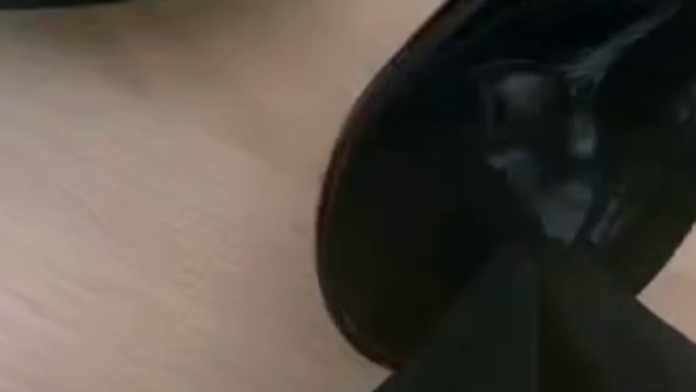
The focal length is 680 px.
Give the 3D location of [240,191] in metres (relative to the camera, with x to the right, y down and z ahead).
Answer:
(-0.019, -0.001, 0.127)

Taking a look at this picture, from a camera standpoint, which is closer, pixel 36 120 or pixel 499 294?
pixel 499 294

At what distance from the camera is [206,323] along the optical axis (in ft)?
0.41

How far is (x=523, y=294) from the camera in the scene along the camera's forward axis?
8.1cm

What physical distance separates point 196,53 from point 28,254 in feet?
0.14

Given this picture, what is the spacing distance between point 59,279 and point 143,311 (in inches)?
0.57

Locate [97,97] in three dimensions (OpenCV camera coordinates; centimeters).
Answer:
(-4.3, -1.8, 12.8)

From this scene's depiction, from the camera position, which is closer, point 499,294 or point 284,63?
point 499,294

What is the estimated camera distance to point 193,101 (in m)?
0.13

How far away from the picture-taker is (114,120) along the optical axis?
0.13 m

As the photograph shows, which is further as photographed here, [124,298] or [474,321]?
[124,298]

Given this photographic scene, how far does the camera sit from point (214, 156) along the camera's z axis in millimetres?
128

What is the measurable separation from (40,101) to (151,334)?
1.76 inches

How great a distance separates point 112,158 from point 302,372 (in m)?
0.05

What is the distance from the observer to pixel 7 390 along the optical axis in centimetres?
12.2

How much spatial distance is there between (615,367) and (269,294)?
0.236 ft

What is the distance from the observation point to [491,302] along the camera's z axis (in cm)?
7.9

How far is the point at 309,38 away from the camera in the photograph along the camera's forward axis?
5.14 inches

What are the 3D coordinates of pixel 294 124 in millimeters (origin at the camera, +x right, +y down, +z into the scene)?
(-9, -13, 129)

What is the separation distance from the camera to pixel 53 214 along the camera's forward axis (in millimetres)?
126

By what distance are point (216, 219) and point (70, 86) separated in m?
0.04
